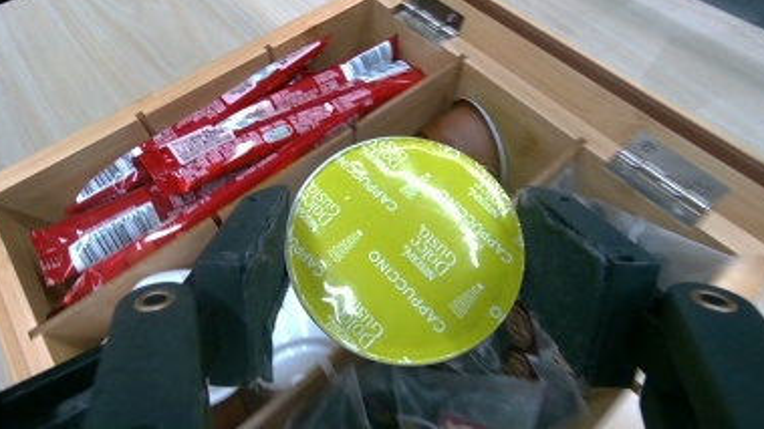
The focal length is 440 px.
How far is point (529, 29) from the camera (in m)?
0.202
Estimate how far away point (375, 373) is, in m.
0.166
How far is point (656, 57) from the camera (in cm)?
32.4
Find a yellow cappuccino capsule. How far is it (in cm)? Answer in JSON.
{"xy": [404, 252], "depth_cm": 8.4}
